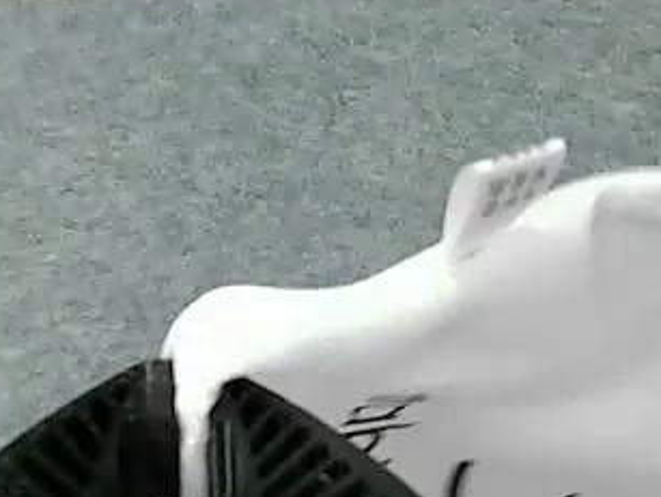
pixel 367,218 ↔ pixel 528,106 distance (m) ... 0.106
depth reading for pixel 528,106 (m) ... 0.509
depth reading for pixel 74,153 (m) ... 0.504
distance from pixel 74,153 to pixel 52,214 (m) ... 0.039
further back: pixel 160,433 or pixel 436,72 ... pixel 436,72
